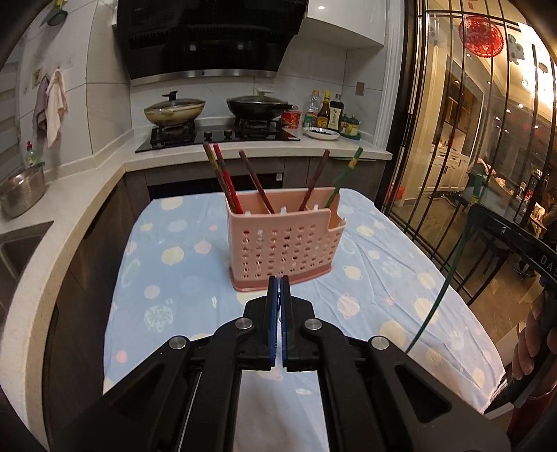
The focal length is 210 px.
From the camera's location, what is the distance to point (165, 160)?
703mm

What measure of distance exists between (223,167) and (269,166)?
0.64m

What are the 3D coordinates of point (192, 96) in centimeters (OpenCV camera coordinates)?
(-52.3, -77.8, 104.5)

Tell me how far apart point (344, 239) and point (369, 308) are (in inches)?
7.40

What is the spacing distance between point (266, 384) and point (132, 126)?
1.45m

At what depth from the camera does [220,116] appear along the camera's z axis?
3.874 feet

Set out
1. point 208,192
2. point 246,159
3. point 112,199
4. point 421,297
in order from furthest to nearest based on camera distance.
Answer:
point 208,192, point 112,199, point 421,297, point 246,159

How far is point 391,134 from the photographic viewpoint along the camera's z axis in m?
1.02

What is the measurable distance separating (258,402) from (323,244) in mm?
250

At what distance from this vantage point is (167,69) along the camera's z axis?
0.83 m

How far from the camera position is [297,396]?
202 millimetres

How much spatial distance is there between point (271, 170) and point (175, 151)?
410mm

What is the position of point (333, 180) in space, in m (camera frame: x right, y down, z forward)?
(0.275, -0.226, 1.044)

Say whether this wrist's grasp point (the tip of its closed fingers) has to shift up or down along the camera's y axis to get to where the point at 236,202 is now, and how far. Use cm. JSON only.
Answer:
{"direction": "up", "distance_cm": 6.7}

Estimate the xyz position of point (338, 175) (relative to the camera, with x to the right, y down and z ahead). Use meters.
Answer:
(0.296, -0.254, 1.027)

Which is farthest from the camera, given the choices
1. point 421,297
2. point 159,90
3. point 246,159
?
point 159,90

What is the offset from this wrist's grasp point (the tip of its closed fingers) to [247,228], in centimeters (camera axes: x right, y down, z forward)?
(-4.0, -3.1, 13.6)

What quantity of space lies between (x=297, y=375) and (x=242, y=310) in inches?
5.04

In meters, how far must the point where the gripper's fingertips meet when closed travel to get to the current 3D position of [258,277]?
0.20

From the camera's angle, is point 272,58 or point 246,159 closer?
point 246,159

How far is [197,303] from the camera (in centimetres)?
30.2

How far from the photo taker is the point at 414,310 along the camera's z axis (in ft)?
1.04

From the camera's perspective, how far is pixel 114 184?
0.56 meters

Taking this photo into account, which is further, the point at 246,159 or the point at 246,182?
the point at 246,182

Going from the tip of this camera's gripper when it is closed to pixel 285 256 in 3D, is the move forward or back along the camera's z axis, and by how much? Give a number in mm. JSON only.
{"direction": "forward", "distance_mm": 185}

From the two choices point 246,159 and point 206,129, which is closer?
point 246,159

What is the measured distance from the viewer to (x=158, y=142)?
32.07 inches
